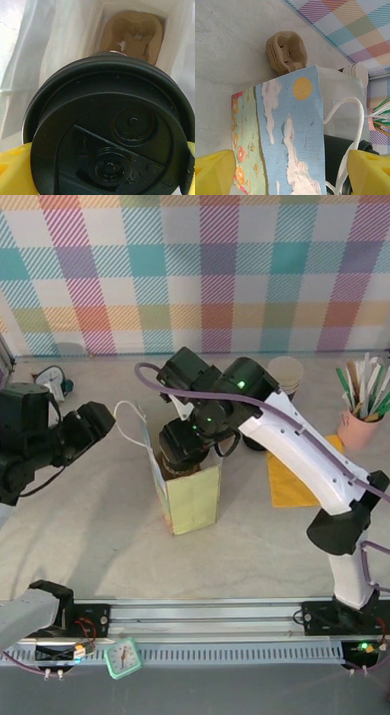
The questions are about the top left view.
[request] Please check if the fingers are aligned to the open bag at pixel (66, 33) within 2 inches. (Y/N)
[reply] N
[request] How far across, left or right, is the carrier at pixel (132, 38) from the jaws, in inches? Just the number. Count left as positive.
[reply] -1.9
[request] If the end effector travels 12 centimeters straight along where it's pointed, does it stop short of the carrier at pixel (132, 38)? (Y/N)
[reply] Y
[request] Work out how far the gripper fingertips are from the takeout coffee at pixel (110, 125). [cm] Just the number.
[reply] 2.3
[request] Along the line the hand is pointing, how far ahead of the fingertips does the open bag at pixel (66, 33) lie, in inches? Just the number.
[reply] 12.2
